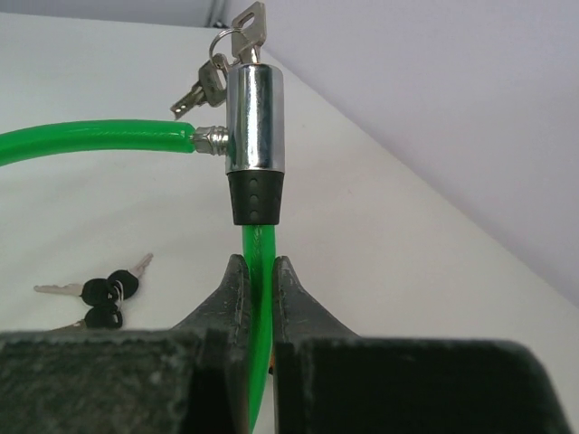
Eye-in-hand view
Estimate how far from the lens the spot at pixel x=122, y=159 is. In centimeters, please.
38.1cm

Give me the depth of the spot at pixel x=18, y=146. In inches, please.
5.4in

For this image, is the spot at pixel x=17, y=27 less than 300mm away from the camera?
no

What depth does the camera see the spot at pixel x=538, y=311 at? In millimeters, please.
498mm

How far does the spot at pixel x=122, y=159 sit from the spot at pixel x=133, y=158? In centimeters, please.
1.2cm

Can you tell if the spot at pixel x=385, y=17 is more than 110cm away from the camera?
no

